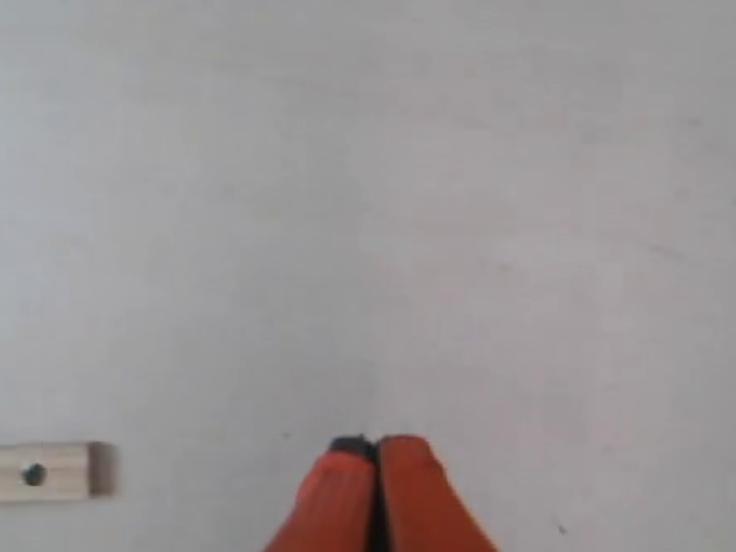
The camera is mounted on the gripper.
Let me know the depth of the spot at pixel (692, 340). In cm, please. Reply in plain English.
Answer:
25.6 centimeters from the camera.
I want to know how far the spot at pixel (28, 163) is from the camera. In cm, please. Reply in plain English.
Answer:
It's about 28.1 centimeters away.
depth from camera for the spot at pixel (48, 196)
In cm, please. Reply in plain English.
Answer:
I'd estimate 28.0 centimeters.
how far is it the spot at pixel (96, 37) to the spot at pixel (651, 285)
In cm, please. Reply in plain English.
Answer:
Roughly 20.1 centimeters.
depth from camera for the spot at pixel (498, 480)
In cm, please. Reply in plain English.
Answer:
The spot at pixel (498, 480) sits about 26.2 centimeters away.
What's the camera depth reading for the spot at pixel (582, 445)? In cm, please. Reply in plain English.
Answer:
About 25.9 centimeters from the camera.
